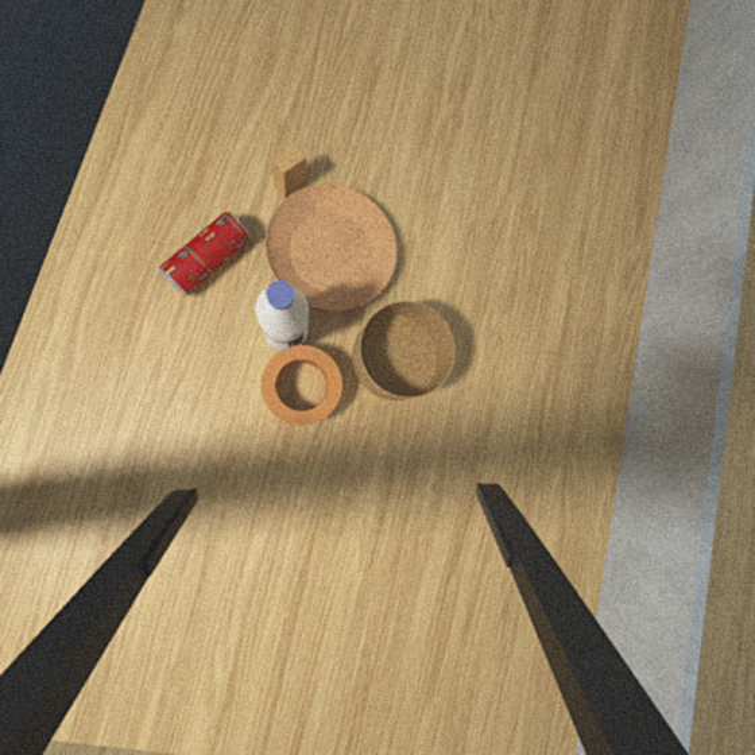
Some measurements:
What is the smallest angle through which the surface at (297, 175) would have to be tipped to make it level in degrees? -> 90
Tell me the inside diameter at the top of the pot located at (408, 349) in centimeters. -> 14
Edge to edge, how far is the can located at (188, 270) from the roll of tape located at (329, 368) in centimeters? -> 15
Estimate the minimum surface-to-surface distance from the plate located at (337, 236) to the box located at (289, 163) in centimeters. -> 1
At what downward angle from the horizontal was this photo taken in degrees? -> 78
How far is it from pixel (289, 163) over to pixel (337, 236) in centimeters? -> 13
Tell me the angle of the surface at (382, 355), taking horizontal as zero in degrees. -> 0
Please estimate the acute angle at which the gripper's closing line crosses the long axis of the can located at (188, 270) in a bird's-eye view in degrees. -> 46
